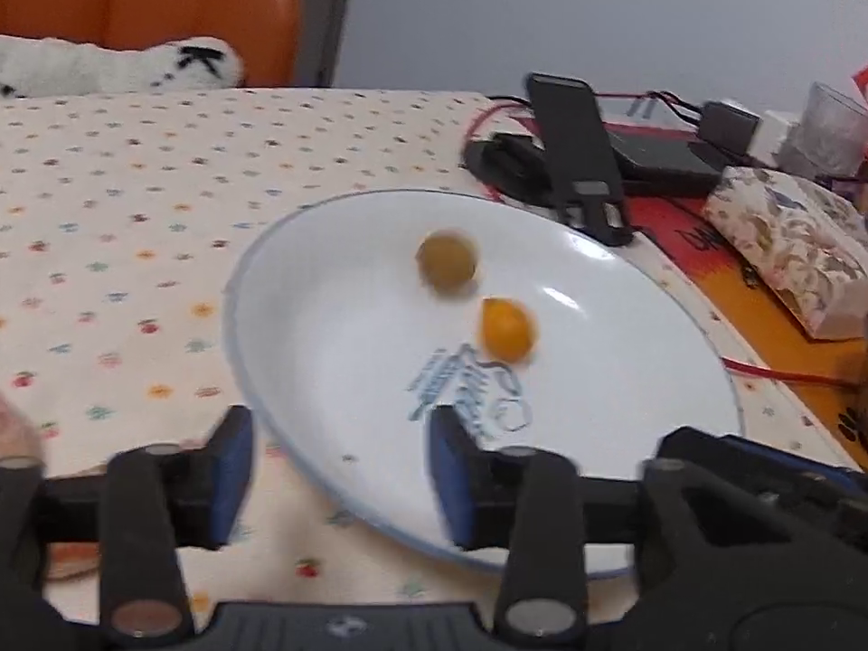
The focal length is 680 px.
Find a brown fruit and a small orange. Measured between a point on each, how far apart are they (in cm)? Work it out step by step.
Brown fruit: pixel (445, 255), depth ≈ 31.1 cm
Small orange: pixel (505, 328), depth ≈ 28.1 cm
Difference in the image plane ≈ 3.9 cm
Depth difference = 31.1 - 28.1 = 3.0 cm
Total distance = sqrt(difference in the image plane^2 + depth difference^2) = sqrt(3.9^2 + 3.0^2) = 4.9 cm
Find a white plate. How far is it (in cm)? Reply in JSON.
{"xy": [340, 344], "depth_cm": 27.7}
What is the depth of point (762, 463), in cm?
12.5
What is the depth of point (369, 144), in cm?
45.4
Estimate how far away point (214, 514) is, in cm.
10.1
